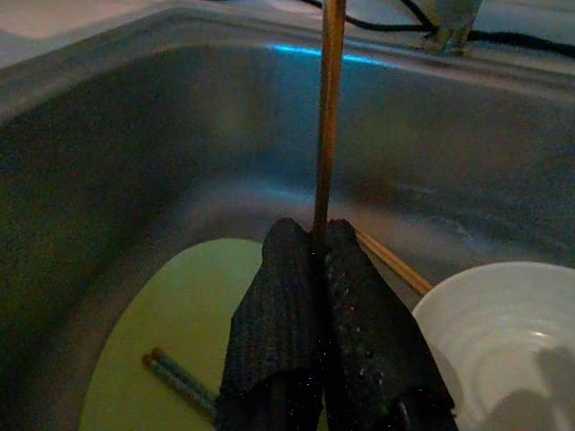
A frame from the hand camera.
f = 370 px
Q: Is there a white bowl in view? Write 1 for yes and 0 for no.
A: 1
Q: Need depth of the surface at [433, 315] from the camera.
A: roughly 11.2 inches
